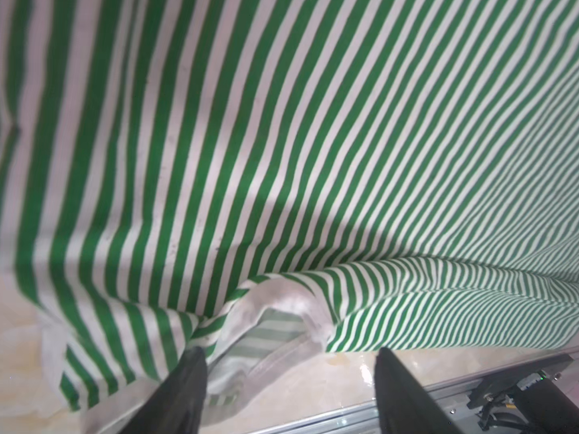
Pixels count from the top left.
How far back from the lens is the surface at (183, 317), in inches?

Approximately 6 inches.

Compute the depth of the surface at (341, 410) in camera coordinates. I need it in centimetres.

Close to 29 centimetres.

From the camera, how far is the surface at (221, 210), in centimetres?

About 13 centimetres from the camera.

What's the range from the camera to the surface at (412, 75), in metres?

The surface at (412, 75) sits about 0.12 metres away.

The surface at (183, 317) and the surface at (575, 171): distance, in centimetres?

Approximately 28 centimetres.

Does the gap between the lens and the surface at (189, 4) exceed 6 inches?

no

